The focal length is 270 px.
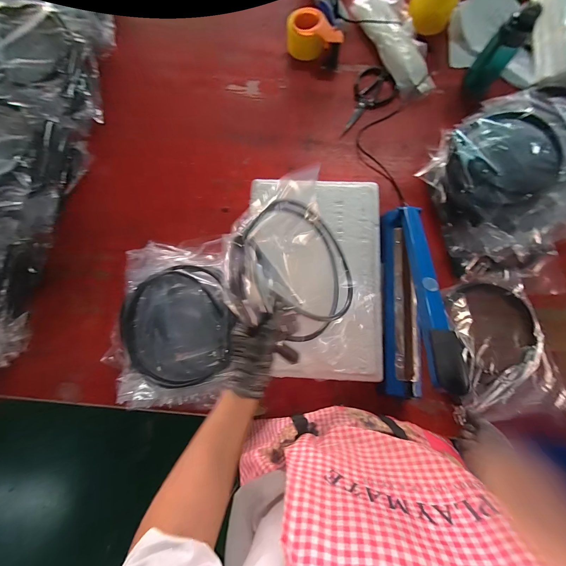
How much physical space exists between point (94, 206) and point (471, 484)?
2.683 feet

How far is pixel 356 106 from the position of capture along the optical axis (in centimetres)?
71.6

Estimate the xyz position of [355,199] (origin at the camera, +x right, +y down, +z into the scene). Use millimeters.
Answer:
(161, -186, 609)

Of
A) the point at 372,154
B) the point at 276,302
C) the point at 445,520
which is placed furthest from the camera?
the point at 372,154

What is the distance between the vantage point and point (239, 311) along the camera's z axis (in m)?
0.371

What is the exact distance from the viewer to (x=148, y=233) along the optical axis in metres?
0.643

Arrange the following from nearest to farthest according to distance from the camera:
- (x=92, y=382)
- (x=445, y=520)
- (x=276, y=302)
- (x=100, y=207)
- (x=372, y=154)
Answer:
(x=445, y=520) → (x=276, y=302) → (x=92, y=382) → (x=100, y=207) → (x=372, y=154)

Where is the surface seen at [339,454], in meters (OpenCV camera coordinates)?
(0.064, 0.194, 0.309)

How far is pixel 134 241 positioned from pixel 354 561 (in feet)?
2.170

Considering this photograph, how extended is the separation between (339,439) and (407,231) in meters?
0.388

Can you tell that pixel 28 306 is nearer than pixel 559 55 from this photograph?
Yes

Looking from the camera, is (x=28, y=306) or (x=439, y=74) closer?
(x=28, y=306)

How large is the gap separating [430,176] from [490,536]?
25.63 inches

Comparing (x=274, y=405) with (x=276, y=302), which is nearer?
(x=276, y=302)

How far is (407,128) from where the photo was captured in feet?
2.348

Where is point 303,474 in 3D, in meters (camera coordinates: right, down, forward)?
(0.020, 0.188, 0.268)

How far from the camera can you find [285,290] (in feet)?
1.341

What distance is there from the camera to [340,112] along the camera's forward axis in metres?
0.715

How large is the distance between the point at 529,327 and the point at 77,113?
3.716 ft

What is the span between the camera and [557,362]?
575 millimetres

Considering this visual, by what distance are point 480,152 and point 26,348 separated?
1086 mm

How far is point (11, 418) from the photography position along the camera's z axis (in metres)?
1.197

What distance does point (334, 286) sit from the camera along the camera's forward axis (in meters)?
0.494
